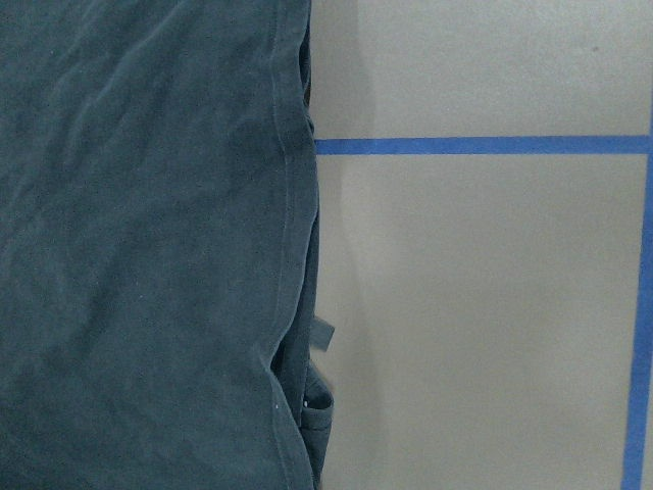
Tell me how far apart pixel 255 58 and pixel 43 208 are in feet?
0.618

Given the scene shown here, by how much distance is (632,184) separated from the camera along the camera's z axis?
0.839 ft

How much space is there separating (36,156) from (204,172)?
0.429 ft

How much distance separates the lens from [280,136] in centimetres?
29.1

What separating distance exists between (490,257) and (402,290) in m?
0.055

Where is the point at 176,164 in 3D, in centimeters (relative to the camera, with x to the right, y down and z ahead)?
(-10.2, -5.3, 31.8)

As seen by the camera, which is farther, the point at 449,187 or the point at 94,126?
the point at 94,126

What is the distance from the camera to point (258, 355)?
300mm

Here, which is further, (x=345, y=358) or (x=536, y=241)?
(x=345, y=358)

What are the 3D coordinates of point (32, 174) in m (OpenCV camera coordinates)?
(-0.213, -0.050, 0.339)

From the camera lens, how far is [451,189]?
0.281 metres

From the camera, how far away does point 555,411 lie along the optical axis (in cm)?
27.0

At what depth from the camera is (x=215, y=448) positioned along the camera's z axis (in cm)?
31.5

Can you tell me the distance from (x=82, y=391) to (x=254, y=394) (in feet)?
0.474

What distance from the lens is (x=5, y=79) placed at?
347 millimetres

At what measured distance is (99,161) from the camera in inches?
12.95

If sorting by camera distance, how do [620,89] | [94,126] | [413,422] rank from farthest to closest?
[94,126] > [413,422] > [620,89]

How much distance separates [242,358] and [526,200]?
0.657 ft

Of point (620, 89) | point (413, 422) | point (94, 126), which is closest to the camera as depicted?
point (620, 89)

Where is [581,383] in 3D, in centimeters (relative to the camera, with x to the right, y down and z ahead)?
(14.3, 7.9, 26.6)

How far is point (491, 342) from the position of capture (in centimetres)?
27.8

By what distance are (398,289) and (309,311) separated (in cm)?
5.6

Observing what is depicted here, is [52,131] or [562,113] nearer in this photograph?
[562,113]
